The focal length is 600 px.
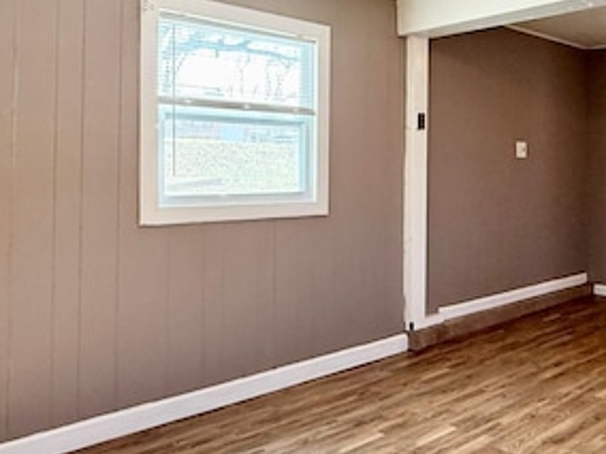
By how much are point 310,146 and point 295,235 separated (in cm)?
55

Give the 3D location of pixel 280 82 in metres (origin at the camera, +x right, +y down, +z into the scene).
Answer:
(-0.10, -0.86, 3.61)

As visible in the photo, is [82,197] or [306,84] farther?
[306,84]

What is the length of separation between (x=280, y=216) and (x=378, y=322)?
109cm

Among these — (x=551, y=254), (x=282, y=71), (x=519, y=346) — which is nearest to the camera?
(x=282, y=71)

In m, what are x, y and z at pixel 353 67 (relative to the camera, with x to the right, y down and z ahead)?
(0.35, -1.05, 3.87)

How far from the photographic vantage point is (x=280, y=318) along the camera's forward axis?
3729 mm

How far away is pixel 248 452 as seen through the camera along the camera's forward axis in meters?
2.99

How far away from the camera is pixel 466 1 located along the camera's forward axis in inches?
139

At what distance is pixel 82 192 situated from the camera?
121 inches

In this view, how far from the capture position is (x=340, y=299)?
13.0ft

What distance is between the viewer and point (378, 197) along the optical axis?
411cm

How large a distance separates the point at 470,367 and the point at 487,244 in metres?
1.31

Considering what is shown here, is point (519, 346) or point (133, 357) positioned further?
point (519, 346)

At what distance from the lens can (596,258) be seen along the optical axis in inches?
225

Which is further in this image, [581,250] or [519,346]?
[581,250]

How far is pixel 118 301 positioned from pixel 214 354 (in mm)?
603

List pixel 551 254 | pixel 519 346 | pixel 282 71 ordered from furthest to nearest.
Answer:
pixel 551 254 > pixel 519 346 > pixel 282 71

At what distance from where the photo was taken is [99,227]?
3.13 meters

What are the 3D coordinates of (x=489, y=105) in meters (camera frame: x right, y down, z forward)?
(1.56, -1.01, 4.76)

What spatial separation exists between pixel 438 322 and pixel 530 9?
2.40 m

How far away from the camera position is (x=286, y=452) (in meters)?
2.95

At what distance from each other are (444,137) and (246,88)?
1709mm
